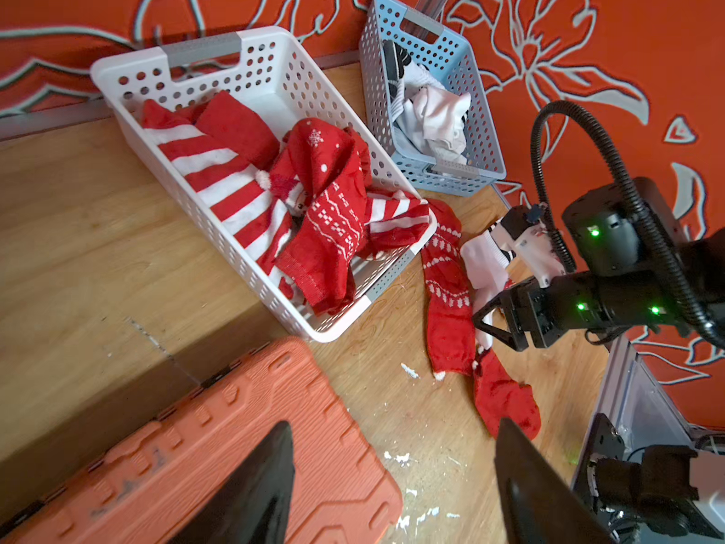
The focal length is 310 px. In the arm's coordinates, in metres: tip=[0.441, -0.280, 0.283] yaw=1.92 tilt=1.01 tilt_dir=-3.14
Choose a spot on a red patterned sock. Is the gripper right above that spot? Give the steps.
Red patterned sock: at (450, 311)
Going straight down, the gripper lands at: (267, 425)
Error right in the picture: about 0.226 m
Error up in the picture: about 0.136 m
Picture right, in the arm's axes = (cos(yaw), sin(yaw)) = (cos(1.92), sin(1.92)) = (-0.342, 0.940)
Picture up, in the arm's axes = (-sin(yaw), cos(yaw)) = (-0.940, -0.342)
Move = error right * picture right + error up * picture up = 0.226 * (-0.342, 0.940) + 0.136 * (-0.940, -0.342) = (-0.205, 0.166) m
New position = tip + move = (0.441, -0.280) + (-0.205, 0.166) = (0.236, -0.114) m
Length of the move = sqrt((-0.205)^2 + 0.166^2) = 0.264 m
Lined up (within 0.02 m)? 0.264 >= 0.02, so no
